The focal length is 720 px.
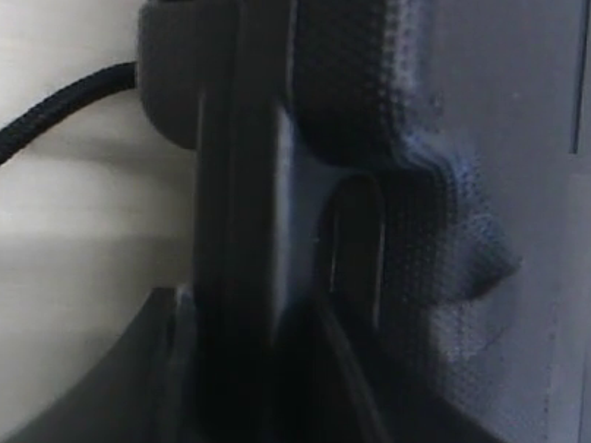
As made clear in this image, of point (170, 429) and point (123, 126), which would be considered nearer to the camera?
point (170, 429)

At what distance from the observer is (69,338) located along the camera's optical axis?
217mm

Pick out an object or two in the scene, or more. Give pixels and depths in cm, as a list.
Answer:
- handle (240,236): 10.6 cm

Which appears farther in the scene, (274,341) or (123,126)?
(123,126)

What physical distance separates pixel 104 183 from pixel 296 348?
0.140 meters

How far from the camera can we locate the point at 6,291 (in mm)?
204

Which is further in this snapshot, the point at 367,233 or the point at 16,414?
the point at 16,414

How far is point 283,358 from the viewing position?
0.092 meters

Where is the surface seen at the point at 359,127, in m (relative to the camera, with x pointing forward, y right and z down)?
(0.101, 0.009, -0.013)

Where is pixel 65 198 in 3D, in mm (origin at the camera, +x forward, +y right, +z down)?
(212, -69, -7)

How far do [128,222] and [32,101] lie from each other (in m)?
0.047

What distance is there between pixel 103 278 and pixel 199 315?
0.397ft

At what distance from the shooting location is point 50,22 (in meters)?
0.205

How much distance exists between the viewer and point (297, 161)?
0.104 m

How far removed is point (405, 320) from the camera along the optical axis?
124 millimetres

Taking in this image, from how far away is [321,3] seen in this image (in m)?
0.100

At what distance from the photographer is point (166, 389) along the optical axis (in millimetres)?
83
